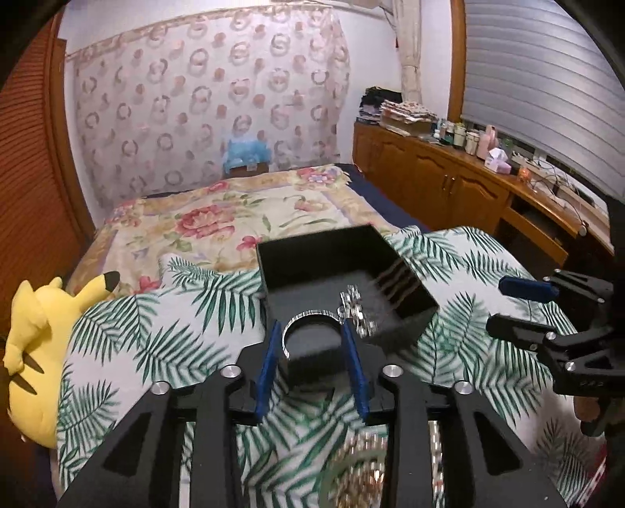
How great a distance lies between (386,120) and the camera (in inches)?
60.70

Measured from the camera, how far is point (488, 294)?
10.06 inches

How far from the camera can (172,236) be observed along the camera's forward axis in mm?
854

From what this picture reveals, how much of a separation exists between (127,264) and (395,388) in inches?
36.61

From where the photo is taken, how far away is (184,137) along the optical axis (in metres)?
1.484

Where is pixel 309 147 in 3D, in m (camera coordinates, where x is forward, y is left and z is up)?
(1.897, 0.026, 1.016)

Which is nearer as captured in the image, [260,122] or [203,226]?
[203,226]

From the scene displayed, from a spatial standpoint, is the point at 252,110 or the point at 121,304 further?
the point at 252,110

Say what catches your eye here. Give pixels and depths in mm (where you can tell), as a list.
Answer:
- floral bedspread (234, 210): 994 mm
- palm-leaf cloth (176, 324): 219 mm
- silver bangle (305, 315)
- silver chain bracelet (356, 313)
- yellow plush toy (35, 352)
- cluttered wooden cabinet (449, 183): 1194 mm

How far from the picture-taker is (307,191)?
1142 mm

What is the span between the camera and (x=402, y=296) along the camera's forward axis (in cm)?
21.5

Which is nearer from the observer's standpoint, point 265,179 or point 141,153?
point 265,179

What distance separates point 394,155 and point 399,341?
5.706 ft

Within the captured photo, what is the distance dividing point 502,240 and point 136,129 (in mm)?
2593

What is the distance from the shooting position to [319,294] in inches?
10.08

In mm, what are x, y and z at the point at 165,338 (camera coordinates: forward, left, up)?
(206, 151, -74)

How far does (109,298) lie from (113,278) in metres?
0.094

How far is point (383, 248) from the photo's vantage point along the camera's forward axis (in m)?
0.240
